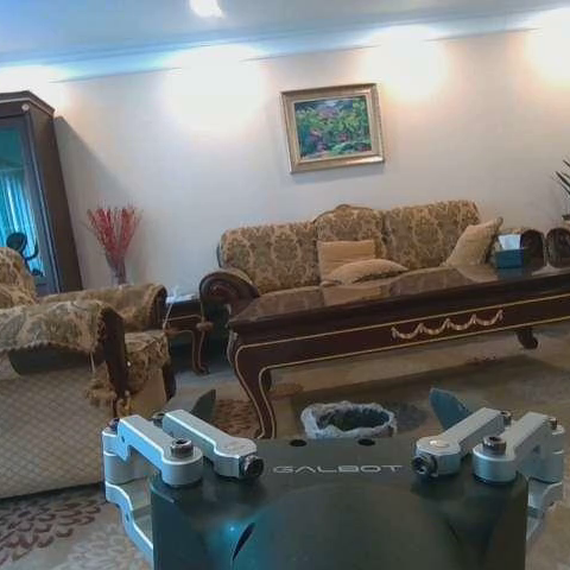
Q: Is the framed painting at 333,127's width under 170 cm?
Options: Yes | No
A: Yes
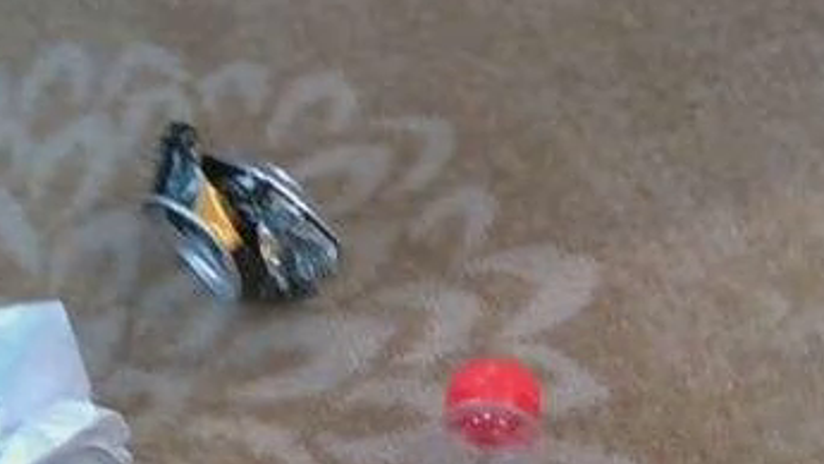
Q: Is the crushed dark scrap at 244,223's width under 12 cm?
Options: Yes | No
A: Yes
